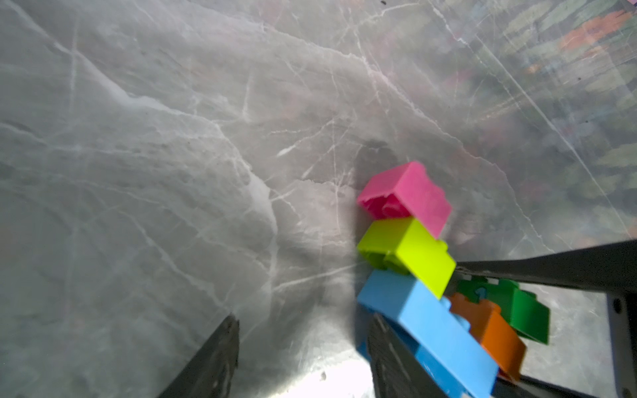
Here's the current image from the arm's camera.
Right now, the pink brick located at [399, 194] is 6.6 cm from the gripper tips.
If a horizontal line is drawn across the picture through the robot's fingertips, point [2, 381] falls below it.
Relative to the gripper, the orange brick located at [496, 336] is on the right.
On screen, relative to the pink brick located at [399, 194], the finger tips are lower.
